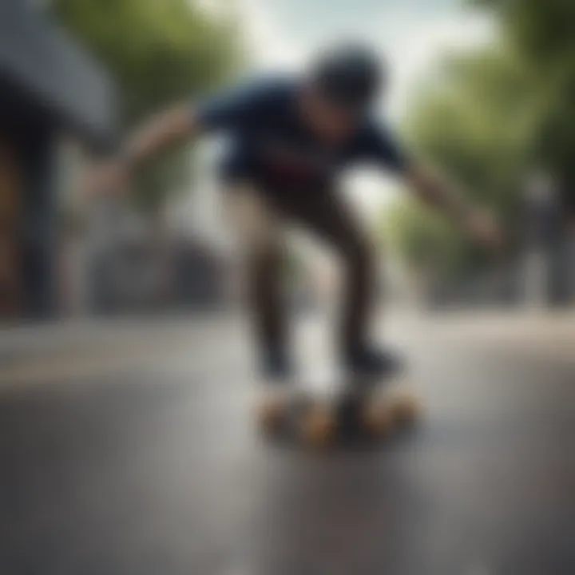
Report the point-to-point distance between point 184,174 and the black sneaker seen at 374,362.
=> 0.91 metres
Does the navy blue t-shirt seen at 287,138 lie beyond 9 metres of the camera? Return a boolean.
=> false
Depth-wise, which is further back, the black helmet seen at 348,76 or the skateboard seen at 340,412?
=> the skateboard
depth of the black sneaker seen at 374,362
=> 4.33 metres
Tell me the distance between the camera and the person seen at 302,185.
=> 4.12 metres
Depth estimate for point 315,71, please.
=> 3.84 metres
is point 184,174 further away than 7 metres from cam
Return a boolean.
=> false
